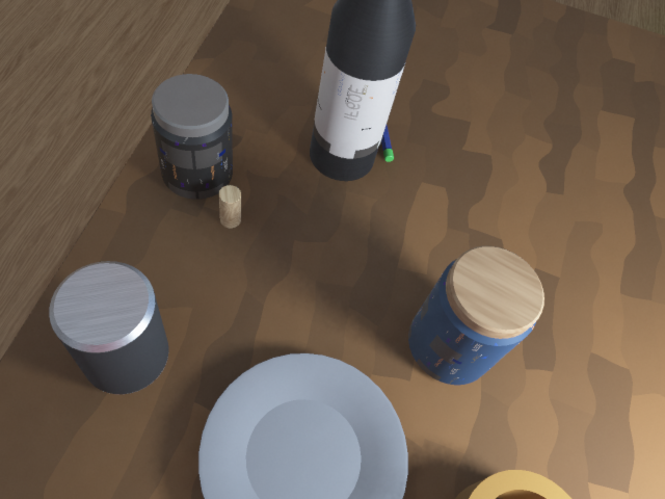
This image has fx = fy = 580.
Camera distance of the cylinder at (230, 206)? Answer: 56.7 cm
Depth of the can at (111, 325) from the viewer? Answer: 41.8 cm
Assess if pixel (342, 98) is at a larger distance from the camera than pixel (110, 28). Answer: no
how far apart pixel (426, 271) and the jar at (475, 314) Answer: 16.5 cm
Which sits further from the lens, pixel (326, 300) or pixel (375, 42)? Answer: pixel (326, 300)
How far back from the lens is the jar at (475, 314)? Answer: 44.5 cm
